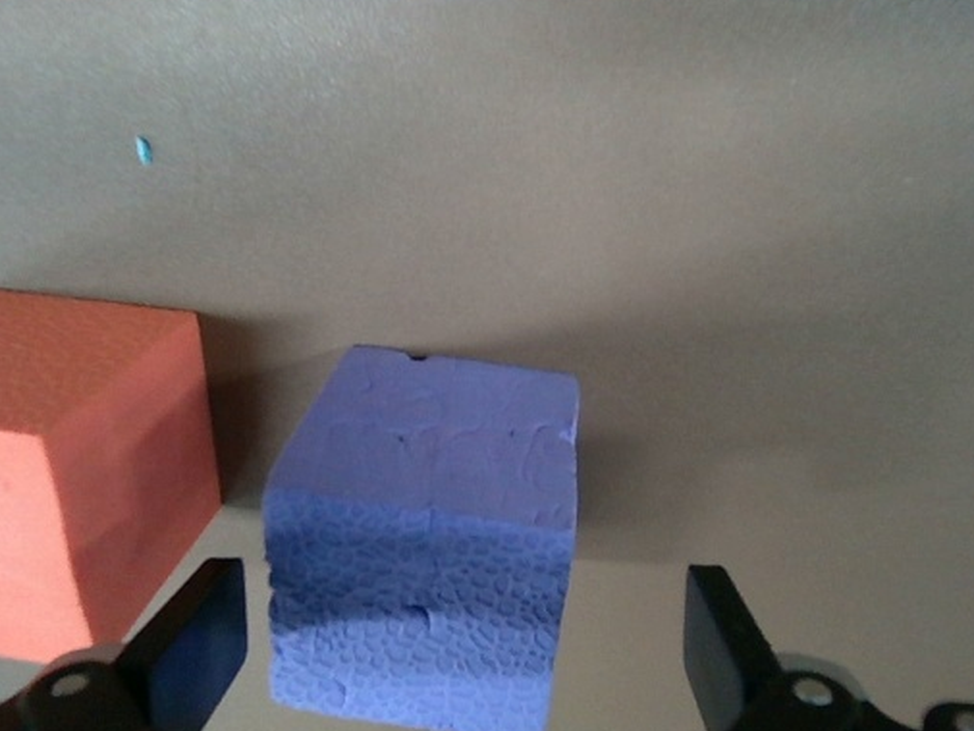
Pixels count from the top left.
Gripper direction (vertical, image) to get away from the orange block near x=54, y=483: down.
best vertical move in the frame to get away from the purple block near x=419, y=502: down
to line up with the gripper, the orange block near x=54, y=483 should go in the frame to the right.
